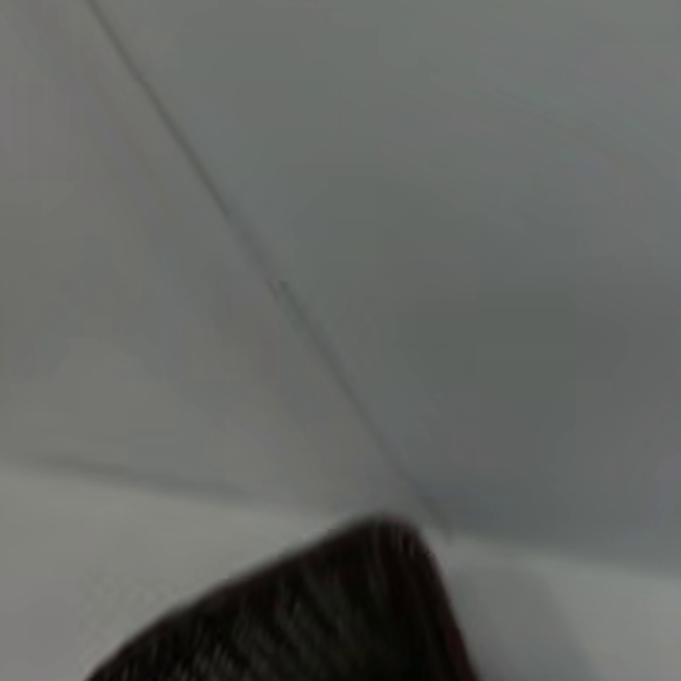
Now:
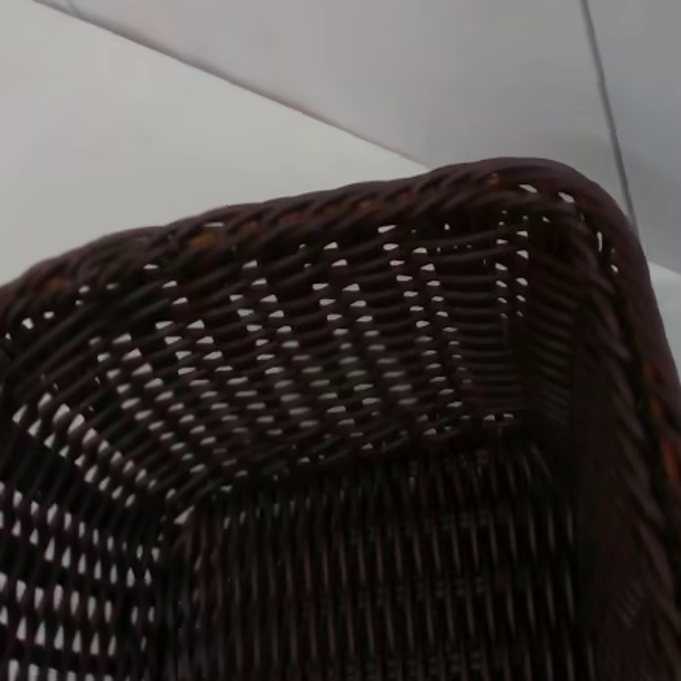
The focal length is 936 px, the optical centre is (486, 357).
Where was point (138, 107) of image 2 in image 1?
[119, 524]
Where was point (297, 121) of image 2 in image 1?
[229, 508]
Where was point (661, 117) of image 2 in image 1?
[422, 467]
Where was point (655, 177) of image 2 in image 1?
[434, 495]
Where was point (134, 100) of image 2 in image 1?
[115, 519]
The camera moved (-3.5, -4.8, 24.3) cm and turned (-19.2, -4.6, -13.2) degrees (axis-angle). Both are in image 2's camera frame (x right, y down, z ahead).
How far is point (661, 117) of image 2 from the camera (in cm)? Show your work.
Match in image 1: (422, 467)
Lens distortion: small
With the camera's turn undone = (422, 467) rotated by (19.2, 4.6, 13.2) degrees = (510, 143)
Shift in x = 510 − 661 = -151 px
Pixels from centre = 510 − 486 = 24 px
Depth = (focal length × move right − pixels from centre × move ahead) ÷ shift = (936 × (-3.5) − 24 × 24.3) ÷ (-151) = (-3276 − 583.2) ÷ (-151) = -3859.2 ÷ (-151) = 25.6 cm
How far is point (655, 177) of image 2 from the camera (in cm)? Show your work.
Match in image 1: (434, 495)
Lens distortion: small
With the camera's turn undone = (434, 495) rotated by (19.2, 4.6, 13.2) degrees = (515, 174)
Shift in x = 515 − 655 = -140 px
Pixels from centre = 515 − 486 = 29 px
Depth = (focal length × move right − pixels from centre × move ahead) ÷ shift = (936 × (-3.5) − 29 × 24.3) ÷ (-140) = (-3276 − 704.7) ÷ (-140) = -3980.7 ÷ (-140) = 28.4 cm
